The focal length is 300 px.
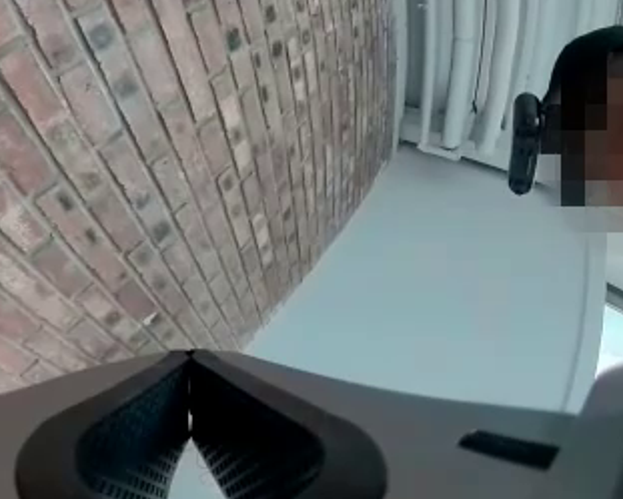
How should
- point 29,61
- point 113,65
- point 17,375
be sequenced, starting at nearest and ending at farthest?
point 29,61 < point 113,65 < point 17,375

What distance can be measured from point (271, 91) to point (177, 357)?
24.63 inches

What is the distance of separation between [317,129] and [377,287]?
0.70m

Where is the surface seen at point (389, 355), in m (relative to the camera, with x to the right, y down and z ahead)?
(0.292, 0.379, 1.148)

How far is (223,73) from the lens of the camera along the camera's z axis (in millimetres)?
461

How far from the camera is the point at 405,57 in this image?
137.6 cm

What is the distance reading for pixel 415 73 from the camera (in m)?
1.47

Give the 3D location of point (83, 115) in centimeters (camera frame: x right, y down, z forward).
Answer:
(-27.6, -17.0, 28.0)

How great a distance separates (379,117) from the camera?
1.30m

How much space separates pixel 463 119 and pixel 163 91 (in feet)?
4.47

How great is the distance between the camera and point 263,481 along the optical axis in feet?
0.26

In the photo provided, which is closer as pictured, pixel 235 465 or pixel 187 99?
pixel 235 465

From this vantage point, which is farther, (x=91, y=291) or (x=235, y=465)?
(x=91, y=291)

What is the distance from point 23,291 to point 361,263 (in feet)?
3.94

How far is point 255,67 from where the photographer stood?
0.53 metres

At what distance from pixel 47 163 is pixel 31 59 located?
13.3 cm

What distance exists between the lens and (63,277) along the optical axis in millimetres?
349

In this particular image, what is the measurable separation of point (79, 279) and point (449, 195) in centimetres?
166.8

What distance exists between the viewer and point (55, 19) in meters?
0.20

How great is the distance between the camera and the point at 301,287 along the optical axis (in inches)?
48.88

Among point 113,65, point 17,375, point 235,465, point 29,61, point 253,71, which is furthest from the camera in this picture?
point 253,71

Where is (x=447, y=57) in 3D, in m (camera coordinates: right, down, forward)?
(0.626, -0.758, 1.175)
